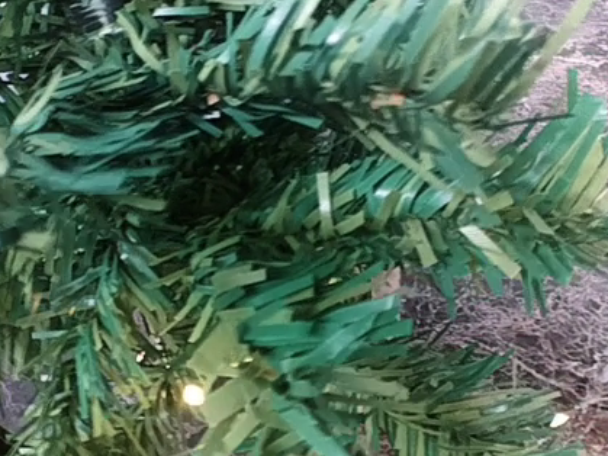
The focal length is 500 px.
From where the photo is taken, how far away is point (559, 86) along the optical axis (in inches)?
13.27

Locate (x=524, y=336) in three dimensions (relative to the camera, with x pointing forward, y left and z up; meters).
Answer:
(0.235, -0.114, -0.054)

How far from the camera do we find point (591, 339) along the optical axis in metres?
0.223

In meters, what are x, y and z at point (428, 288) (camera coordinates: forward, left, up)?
(0.266, -0.069, -0.033)

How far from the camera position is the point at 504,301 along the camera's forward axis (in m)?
0.250

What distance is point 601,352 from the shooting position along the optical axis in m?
0.218

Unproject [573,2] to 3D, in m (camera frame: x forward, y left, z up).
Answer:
(0.404, -0.266, 0.219)

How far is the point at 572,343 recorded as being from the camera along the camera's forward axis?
0.225 m

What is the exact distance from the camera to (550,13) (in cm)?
40.0

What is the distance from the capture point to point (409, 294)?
0.874 ft

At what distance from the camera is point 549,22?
1.290 feet

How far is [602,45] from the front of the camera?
0.357 meters
